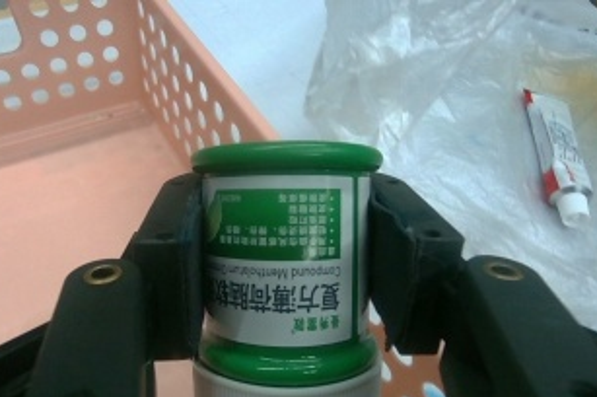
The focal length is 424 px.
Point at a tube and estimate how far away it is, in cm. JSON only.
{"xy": [559, 160], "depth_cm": 26.7}
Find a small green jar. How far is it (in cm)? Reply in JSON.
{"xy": [284, 163], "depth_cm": 8.5}
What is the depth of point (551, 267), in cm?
23.7
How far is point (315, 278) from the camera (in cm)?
8.7
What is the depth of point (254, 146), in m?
0.086
